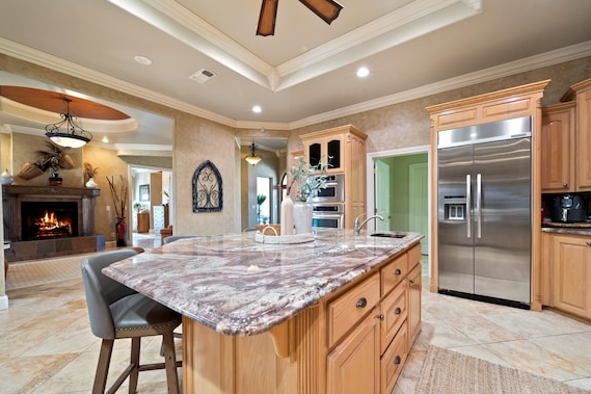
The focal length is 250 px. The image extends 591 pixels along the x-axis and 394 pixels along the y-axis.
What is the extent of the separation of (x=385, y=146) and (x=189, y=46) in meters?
3.01

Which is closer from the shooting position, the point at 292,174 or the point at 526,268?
the point at 292,174

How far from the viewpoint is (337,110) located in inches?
178

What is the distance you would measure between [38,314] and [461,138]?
5.11m

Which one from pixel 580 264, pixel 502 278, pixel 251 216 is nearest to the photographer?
pixel 580 264

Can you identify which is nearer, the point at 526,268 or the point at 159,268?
the point at 159,268

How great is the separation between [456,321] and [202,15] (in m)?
3.97

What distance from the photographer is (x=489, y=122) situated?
8.93 ft

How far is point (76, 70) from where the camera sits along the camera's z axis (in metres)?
3.20

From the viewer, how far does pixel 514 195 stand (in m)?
2.58

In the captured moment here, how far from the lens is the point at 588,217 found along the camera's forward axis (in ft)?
8.34

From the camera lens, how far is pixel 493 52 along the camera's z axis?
274 centimetres

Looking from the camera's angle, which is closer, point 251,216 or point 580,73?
point 580,73

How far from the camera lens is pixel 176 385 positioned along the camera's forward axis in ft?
3.83

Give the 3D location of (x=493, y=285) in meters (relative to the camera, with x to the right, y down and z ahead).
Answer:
(2.25, 1.00, 2.69)

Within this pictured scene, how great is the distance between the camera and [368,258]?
116cm

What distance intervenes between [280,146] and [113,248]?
5.29 m

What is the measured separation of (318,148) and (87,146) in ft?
20.8

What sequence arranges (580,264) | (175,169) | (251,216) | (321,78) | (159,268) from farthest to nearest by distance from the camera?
(251,216)
(175,169)
(321,78)
(580,264)
(159,268)

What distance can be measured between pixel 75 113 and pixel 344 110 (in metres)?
5.46

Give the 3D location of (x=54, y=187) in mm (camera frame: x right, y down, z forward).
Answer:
(-5318, -202, 5687)

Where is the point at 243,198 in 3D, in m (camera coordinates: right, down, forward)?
(-1.51, 0.04, 7.37)

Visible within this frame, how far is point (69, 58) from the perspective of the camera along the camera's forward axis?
3.05 metres
